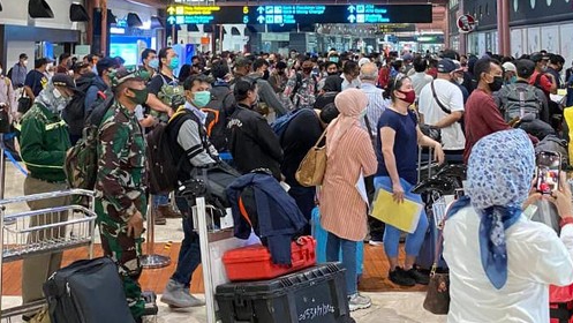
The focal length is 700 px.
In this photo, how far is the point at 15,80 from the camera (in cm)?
1268

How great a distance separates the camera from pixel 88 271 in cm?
301

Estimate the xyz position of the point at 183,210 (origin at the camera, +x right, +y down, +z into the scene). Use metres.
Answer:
(-0.66, 0.32, 4.54)

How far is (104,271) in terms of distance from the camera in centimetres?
306

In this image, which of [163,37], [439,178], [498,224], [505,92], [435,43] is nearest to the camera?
[498,224]

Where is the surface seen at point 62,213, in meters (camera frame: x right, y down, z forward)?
(-1.32, 0.31, 4.15)

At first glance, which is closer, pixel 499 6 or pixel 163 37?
pixel 499 6

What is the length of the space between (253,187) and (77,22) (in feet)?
52.1

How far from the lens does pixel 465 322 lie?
2162 millimetres

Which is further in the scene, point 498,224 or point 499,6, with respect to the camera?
point 499,6

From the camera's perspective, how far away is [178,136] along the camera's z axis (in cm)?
406

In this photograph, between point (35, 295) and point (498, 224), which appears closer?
point (498, 224)

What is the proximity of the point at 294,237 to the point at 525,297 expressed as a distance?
1.47m

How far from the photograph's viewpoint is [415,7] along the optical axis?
19.7 m

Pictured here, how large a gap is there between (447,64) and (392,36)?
40157 mm

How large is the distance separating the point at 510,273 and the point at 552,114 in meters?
5.15

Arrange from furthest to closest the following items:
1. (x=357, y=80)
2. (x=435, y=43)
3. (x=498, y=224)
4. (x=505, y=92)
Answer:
(x=435, y=43) → (x=357, y=80) → (x=505, y=92) → (x=498, y=224)

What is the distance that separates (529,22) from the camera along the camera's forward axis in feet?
55.7

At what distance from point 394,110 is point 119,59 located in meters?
3.45

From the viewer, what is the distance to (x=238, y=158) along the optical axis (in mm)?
4586

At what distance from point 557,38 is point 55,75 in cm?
1288

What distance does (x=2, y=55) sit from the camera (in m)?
13.8

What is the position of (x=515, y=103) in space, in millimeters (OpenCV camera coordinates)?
(1902, -482, 5820)
